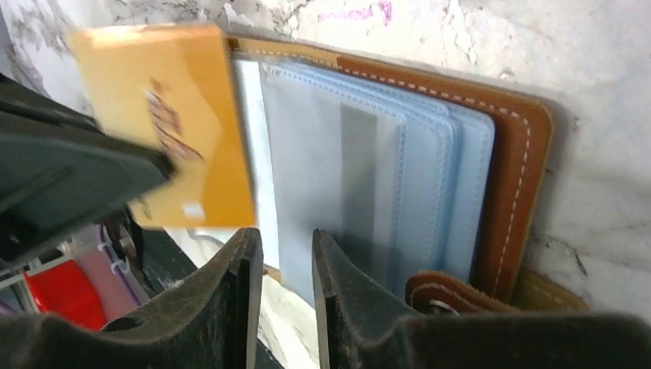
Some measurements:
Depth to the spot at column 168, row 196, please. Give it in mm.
175mm
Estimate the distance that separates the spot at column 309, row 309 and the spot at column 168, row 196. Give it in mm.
77mm
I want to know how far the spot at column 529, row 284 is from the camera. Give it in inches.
4.1in
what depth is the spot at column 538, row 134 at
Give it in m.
0.086m
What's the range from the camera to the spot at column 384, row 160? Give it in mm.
112mm
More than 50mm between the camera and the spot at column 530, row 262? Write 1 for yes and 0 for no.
1
